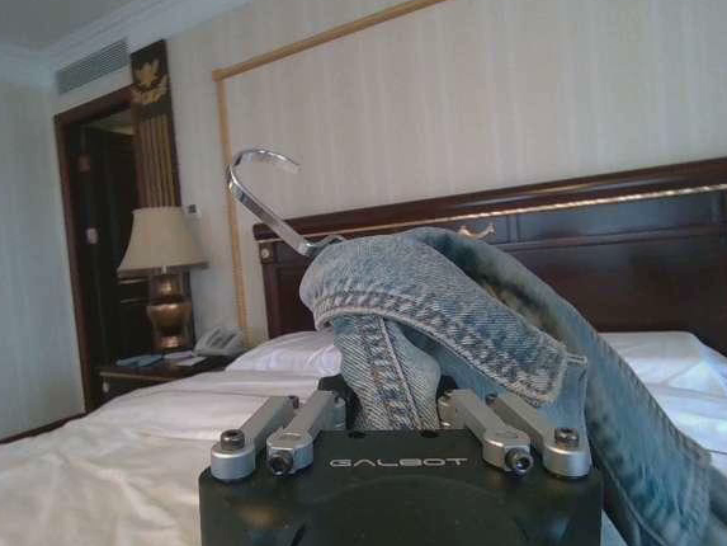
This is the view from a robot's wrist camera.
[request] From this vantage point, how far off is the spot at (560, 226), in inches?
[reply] about 69.2 inches
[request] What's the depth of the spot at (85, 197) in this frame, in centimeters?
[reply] about 339.9 centimeters
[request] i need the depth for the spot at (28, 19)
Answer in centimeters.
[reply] about 280.8 centimeters
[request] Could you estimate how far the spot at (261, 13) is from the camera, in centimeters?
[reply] about 236.4 centimeters
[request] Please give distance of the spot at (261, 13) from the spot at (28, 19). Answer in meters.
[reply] about 1.517 meters
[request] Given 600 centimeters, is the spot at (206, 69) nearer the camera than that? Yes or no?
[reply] yes
